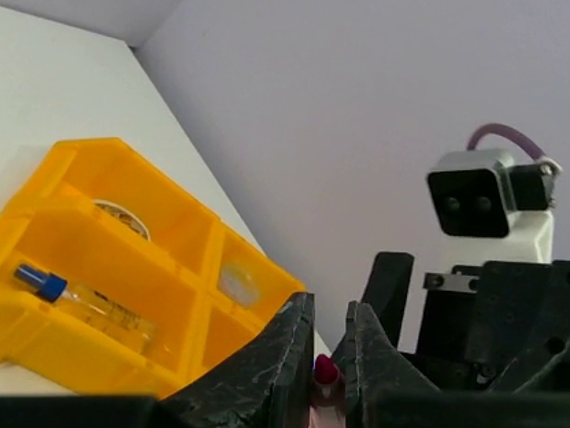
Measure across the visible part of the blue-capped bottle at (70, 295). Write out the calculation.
Real span ~ 13.0 cm
Edge pixels: (18, 266), (152, 341)
Apparent span = sqrt((152 - 18)**2 + (341 - 266)**2) = 154 px
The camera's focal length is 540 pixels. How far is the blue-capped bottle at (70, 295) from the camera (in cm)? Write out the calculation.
Depth = focal length * real span / apparent span = 540 * 13.0 / 154 = 45.6 cm
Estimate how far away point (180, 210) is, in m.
0.593
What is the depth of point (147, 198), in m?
0.582
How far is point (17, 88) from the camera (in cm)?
58.9
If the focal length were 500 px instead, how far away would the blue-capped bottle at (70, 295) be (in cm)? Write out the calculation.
Depth = focal length * real span / apparent span = 500 * 13.0 / 154 = 42.2 cm
